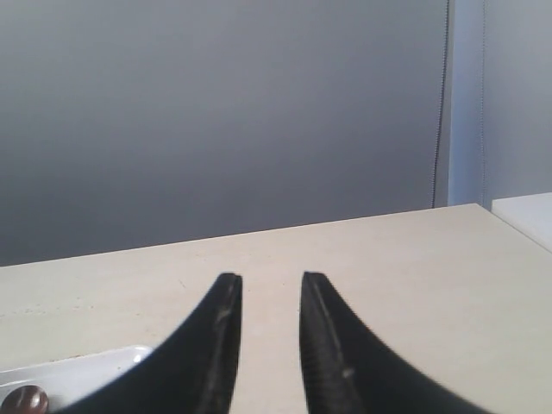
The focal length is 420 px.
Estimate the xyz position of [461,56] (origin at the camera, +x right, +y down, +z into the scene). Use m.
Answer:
(0.407, -0.290, 0.934)

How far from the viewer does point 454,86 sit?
949 millimetres

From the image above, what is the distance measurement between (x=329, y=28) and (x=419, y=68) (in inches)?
8.87

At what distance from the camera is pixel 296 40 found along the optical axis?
2.874 ft

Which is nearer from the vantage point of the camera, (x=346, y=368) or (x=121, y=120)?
(x=346, y=368)

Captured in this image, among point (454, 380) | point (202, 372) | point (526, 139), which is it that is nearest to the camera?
point (202, 372)

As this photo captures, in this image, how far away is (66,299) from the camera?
57.3 centimetres

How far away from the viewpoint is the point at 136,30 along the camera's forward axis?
81.7cm

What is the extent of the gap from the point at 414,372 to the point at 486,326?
0.430m

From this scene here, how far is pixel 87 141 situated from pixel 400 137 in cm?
68.2

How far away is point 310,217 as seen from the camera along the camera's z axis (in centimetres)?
101.4

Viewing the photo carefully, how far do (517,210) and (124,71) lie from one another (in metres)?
0.736

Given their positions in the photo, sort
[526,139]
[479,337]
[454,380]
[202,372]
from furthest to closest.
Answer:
[526,139] → [479,337] → [454,380] → [202,372]

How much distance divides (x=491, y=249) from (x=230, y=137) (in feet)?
1.799

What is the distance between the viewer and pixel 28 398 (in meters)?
0.399

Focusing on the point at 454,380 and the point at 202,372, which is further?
the point at 454,380

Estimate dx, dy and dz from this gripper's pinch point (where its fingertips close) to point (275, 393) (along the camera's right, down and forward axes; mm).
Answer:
(1, 149, 259)

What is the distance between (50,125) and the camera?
0.848 m

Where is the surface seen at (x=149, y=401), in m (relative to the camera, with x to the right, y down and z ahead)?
(-0.018, 0.030, 0.061)

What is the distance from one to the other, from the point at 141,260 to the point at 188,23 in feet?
1.529

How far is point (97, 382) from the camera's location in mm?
418

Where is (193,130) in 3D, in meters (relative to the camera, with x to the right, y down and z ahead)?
(-0.171, -0.124, 0.896)

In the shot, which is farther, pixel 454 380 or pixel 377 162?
pixel 377 162

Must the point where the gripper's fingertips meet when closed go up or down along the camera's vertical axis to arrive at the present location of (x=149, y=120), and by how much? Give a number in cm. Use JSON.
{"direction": "up", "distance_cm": 17.4}

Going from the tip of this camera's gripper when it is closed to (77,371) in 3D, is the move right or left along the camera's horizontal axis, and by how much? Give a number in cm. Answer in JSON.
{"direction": "left", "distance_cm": 20.1}

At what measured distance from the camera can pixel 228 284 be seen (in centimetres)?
10.5

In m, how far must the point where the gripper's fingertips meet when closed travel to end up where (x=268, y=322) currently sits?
0.373
